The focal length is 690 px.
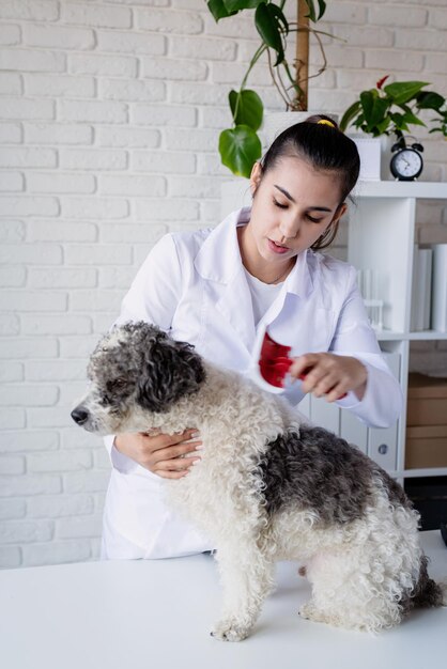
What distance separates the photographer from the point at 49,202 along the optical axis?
95.3 inches

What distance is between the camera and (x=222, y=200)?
2.44 meters

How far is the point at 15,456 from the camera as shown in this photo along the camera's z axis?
8.30 feet

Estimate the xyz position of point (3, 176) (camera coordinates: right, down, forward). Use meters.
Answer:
(-0.76, -0.55, 2.38)

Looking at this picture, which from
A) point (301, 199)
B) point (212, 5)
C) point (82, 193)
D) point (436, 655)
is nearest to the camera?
point (436, 655)

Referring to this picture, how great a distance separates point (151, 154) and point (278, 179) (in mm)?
1271

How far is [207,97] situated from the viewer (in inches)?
98.0

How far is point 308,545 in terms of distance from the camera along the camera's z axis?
1.03 m

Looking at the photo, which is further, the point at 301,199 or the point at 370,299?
the point at 370,299

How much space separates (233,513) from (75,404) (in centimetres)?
28

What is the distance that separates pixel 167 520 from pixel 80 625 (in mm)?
345

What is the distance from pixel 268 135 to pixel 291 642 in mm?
1645

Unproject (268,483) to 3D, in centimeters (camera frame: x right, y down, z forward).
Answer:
(7, 22, 102)

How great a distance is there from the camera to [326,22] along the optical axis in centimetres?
252

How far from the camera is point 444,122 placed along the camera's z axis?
7.86ft

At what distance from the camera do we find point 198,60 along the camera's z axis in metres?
2.46

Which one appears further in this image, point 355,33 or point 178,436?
point 355,33

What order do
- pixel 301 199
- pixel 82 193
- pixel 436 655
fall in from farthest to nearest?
pixel 82 193
pixel 301 199
pixel 436 655

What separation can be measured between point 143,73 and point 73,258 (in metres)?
0.70

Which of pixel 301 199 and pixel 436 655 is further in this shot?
pixel 301 199

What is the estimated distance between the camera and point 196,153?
8.21 feet

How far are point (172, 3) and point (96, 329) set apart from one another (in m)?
1.18

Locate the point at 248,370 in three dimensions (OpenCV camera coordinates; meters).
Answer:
(0.05, 0.07, 1.32)
